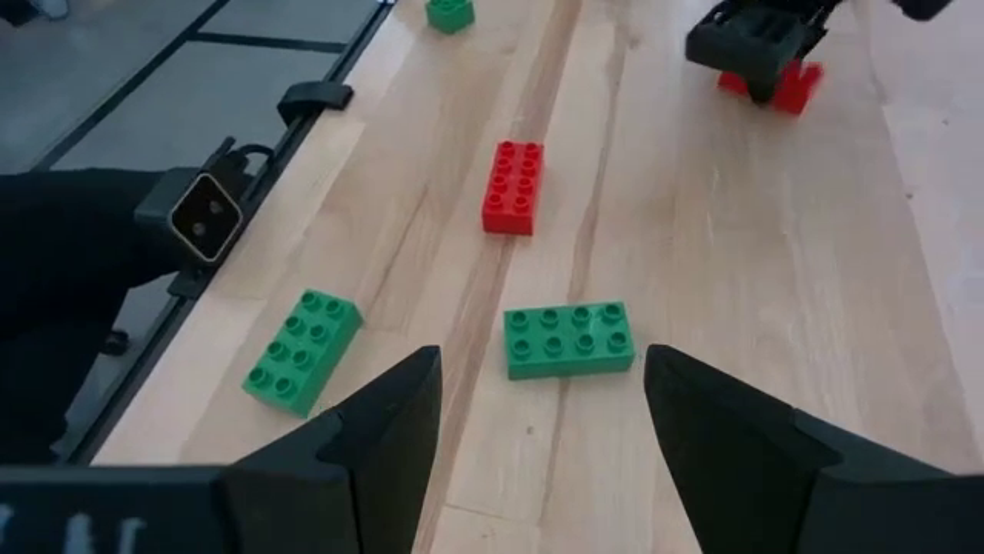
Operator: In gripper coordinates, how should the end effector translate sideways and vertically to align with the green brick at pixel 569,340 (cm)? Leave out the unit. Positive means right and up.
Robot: [2.8, -6.0]
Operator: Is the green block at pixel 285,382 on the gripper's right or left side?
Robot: left
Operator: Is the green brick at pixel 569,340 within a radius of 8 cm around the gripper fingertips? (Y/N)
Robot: N
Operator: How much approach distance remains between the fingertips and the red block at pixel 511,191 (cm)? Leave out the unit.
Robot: 21.5
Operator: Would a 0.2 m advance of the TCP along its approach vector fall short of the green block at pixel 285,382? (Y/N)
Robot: N
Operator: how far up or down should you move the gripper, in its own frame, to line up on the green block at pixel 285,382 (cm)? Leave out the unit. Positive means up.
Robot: -8.0
